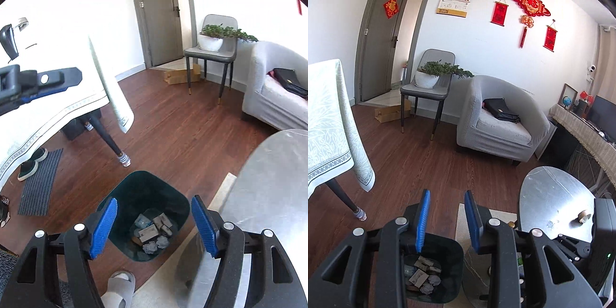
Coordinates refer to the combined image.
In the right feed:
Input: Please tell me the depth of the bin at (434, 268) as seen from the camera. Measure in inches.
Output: 17.7 in
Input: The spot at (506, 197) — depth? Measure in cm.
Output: 99.9 cm
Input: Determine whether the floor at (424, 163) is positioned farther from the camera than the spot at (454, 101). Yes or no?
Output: no
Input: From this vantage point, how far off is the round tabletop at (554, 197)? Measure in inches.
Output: 12.7 in
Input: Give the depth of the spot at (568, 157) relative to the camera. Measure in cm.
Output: 150.3 cm
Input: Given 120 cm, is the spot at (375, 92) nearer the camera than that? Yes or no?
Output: no
